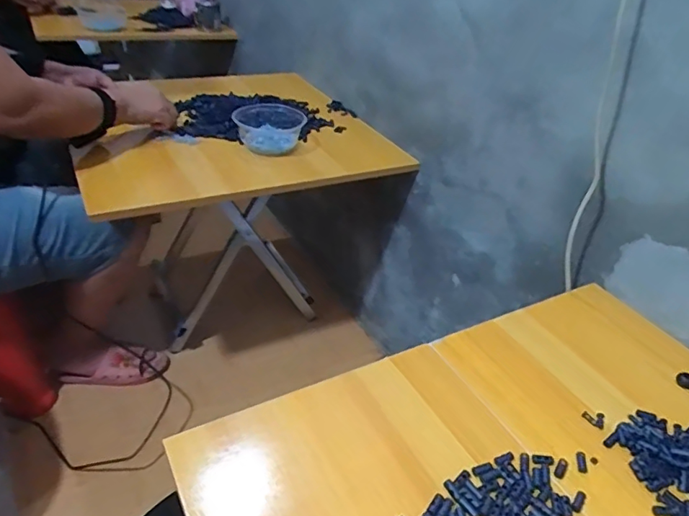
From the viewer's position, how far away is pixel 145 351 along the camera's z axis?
3.744 ft

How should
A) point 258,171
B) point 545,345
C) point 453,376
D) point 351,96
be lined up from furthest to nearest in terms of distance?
1. point 351,96
2. point 258,171
3. point 545,345
4. point 453,376

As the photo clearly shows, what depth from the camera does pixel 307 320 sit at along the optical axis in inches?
56.85

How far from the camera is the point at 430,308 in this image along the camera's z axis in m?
1.06

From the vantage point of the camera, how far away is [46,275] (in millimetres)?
892

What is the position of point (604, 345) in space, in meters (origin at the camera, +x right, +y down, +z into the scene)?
(0.313, 0.106, 0.618)

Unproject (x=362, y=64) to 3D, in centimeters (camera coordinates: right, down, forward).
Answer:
(4.2, -45.8, 121.3)

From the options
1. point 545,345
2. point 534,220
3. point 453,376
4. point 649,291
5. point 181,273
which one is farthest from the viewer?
point 181,273

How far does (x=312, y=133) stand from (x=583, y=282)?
0.61 m

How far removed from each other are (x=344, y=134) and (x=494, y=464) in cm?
79.3

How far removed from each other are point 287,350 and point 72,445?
498 millimetres

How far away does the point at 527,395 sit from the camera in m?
0.54

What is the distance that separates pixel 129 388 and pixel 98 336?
0.13 m

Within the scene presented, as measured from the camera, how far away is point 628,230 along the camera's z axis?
66.9 cm

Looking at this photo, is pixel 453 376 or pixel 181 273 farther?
pixel 181 273

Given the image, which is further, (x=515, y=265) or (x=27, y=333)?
(x=27, y=333)

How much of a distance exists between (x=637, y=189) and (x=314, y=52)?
96.9 centimetres

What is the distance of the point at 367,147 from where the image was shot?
1068mm

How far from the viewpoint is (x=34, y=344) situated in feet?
3.40

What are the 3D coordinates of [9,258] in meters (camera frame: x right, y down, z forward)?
(-0.530, 0.001, 0.809)

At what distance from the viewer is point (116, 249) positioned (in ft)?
3.04

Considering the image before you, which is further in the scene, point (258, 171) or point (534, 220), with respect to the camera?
point (258, 171)

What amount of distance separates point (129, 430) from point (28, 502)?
249 millimetres
